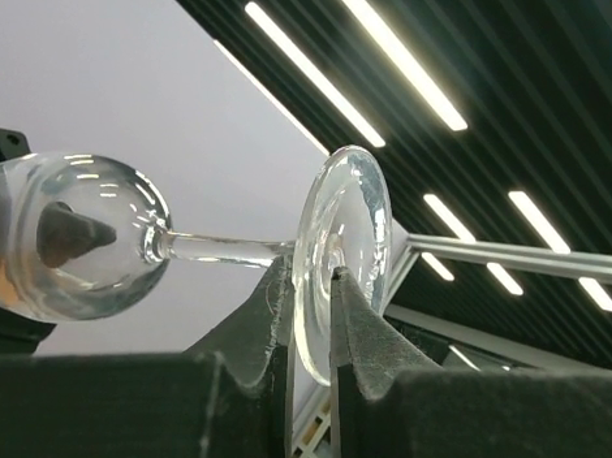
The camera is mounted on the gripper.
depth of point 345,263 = 0.17 meters
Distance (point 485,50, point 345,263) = 2.37 meters
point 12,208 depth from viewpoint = 0.20 meters
